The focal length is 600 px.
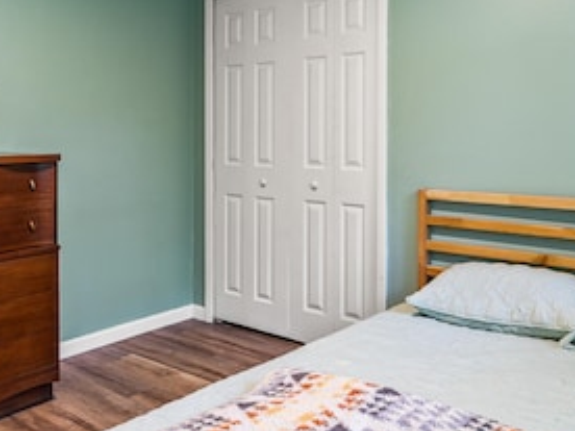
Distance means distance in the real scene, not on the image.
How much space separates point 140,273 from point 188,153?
2.66ft

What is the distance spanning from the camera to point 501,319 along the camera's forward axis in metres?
2.26

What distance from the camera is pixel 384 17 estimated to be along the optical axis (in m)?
2.91

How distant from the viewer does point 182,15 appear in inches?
145

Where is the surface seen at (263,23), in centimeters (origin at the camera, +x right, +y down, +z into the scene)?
(-14, -113, 340)

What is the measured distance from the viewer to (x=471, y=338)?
87.0 inches

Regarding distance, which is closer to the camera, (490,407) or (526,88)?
(490,407)

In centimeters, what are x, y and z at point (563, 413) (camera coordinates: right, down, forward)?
(70, 49, 165)

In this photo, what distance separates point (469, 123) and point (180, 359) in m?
1.89

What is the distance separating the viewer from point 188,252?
3.92 metres

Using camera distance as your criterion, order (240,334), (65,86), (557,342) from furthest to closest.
1. (240,334)
2. (65,86)
3. (557,342)

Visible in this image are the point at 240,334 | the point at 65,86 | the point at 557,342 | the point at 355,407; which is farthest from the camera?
the point at 240,334

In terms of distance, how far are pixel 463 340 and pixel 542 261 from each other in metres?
0.63

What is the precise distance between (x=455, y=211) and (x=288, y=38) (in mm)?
1323

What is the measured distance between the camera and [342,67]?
123 inches

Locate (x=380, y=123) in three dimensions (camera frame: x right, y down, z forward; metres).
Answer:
(0.46, -0.47, 3.00)

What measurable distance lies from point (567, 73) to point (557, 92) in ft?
0.28

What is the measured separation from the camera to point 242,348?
11.2 ft

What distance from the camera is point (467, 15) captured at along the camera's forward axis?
2.67 metres

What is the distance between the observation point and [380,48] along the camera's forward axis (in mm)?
2947

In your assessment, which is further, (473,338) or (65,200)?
(65,200)

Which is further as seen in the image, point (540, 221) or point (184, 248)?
point (184, 248)

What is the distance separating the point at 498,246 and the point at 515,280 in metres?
0.39
